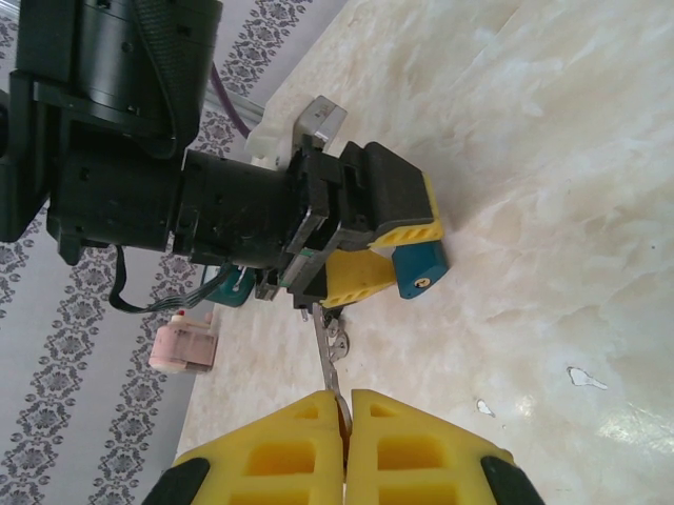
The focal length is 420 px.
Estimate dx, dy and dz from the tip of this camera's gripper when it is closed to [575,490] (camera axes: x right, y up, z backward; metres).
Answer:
(0.092, -0.056, -0.067)

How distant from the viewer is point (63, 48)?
0.508ft

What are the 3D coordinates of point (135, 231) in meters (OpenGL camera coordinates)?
(-0.093, 0.012, -0.191)

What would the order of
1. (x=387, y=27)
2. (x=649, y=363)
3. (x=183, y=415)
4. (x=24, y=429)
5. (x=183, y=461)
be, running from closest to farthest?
1. (x=183, y=461)
2. (x=649, y=363)
3. (x=387, y=27)
4. (x=24, y=429)
5. (x=183, y=415)

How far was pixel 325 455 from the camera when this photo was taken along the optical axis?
6.5 centimetres

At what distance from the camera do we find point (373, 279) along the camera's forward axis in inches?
11.11

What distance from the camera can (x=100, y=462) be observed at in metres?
0.685

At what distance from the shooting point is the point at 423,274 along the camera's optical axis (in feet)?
0.840

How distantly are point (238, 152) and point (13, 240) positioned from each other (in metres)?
0.763

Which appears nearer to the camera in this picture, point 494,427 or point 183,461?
point 183,461

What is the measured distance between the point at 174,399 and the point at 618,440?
0.753m

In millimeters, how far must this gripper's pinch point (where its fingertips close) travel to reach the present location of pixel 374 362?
207

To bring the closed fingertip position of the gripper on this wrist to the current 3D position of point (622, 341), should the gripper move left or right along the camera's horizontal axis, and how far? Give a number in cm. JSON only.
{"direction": "right", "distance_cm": 11.2}

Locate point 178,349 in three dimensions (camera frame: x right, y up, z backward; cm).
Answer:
(-23.9, -14.0, -62.2)

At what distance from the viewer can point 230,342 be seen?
605 millimetres

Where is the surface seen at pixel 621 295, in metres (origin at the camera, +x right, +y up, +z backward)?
(0.115, -0.015, -0.166)

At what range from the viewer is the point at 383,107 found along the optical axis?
0.395m

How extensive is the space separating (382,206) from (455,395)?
4.32 inches

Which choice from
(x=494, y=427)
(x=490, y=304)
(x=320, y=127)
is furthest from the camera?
(x=320, y=127)

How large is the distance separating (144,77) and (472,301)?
0.634 ft

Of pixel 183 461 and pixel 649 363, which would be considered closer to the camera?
pixel 183 461

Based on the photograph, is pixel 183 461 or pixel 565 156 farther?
pixel 565 156

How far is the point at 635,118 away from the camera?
0.597 feet

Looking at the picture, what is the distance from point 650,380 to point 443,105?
0.751 ft

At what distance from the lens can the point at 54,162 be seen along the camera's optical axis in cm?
17.6

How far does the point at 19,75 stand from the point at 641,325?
0.253 meters

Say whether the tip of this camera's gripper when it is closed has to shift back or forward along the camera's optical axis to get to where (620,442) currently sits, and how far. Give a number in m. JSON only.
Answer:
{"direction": "forward", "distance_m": 0.059}
